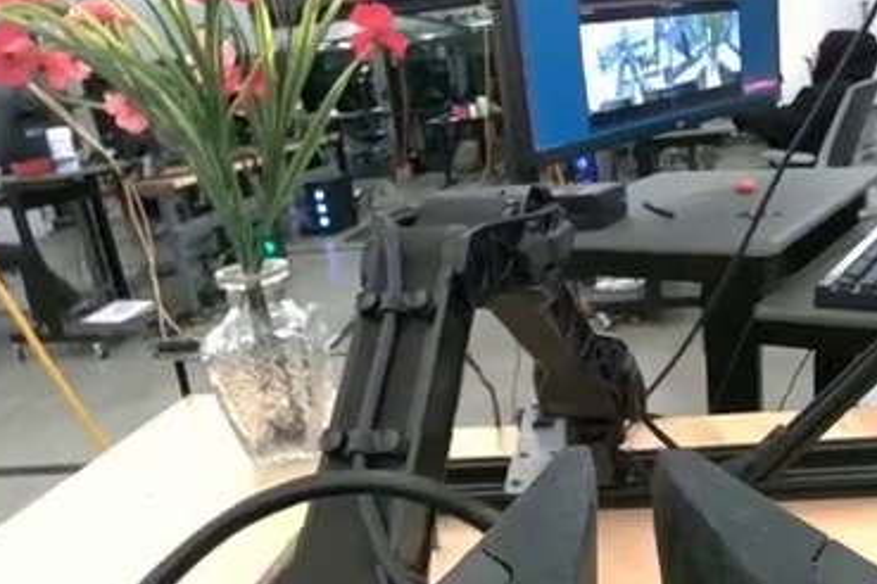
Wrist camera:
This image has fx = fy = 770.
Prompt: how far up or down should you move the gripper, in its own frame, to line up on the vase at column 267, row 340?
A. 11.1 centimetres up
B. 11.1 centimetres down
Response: B. 11.1 centimetres down

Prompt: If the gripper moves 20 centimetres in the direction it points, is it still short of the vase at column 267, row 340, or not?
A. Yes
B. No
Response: A. Yes

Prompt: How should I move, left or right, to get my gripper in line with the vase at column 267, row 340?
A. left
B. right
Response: A. left

